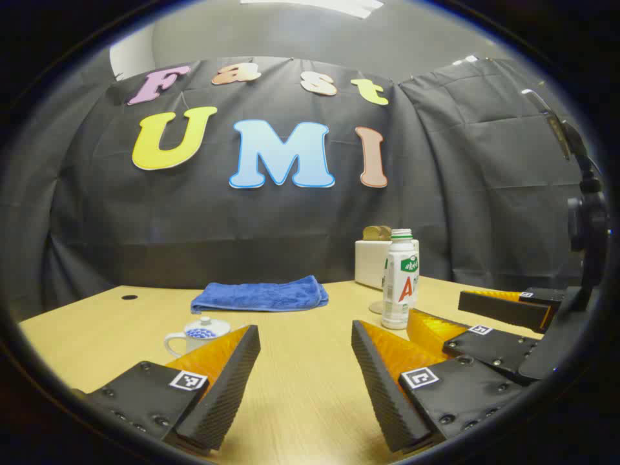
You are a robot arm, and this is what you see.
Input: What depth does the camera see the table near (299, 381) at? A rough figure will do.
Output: 0.19 m
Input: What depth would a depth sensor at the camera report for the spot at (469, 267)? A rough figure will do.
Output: 0.62 m
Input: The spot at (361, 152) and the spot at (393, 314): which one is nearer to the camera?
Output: The spot at (393, 314)
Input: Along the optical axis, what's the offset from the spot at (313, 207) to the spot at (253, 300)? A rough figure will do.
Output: -0.25 m
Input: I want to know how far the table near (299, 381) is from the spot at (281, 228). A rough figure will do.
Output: 0.55 m
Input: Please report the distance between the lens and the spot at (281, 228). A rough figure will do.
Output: 0.69 m
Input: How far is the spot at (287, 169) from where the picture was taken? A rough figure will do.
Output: 0.70 m
